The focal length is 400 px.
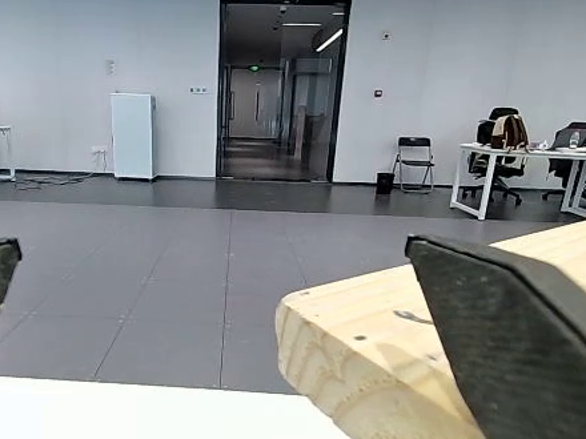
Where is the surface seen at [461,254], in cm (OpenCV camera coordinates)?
(3.1, 0.7, 7.9)

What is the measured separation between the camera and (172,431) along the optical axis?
36.2 centimetres

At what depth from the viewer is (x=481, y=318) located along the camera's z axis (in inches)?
2.87

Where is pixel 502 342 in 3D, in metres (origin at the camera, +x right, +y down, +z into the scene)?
(0.033, 0.019, 0.068)

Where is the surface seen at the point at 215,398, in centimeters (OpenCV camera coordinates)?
(-8.3, 19.2, 41.7)

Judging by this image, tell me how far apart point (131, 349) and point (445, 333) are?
1.78 metres

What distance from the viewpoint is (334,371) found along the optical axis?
0.12m

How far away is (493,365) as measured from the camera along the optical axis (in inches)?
2.75

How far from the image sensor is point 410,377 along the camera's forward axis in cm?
10.5

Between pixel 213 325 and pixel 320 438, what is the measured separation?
160.4 cm

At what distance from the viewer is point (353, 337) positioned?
121mm

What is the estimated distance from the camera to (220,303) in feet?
6.92

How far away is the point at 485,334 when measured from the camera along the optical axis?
72mm

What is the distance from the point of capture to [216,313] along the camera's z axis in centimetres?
200.6

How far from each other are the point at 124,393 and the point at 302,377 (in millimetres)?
355
